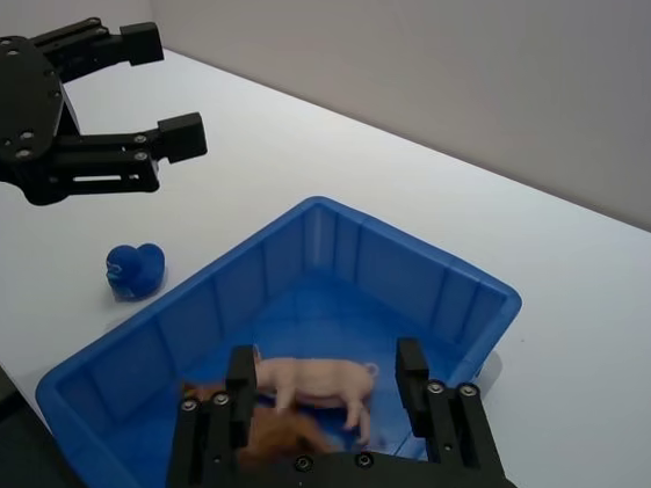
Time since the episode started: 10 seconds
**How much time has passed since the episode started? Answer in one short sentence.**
10 seconds have passed since the episode started.

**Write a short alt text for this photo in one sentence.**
Black robot grippers near a blue bin holding toy animals, with a blue rubber duck on the table outside it.

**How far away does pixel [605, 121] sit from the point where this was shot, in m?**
About 0.450 m.

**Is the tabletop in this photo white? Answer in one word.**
Yes

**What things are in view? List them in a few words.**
Blue bin, toy pig, brown toy, blue duck, black robot grippers

